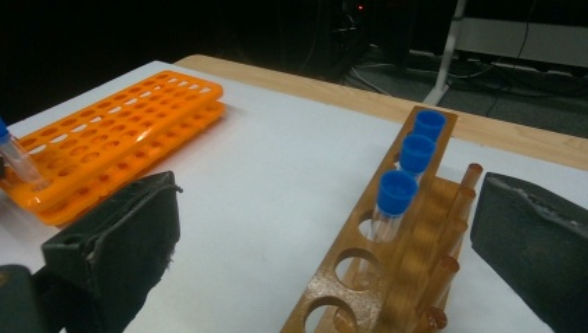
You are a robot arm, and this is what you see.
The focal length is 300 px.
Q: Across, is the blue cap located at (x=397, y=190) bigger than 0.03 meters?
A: No.
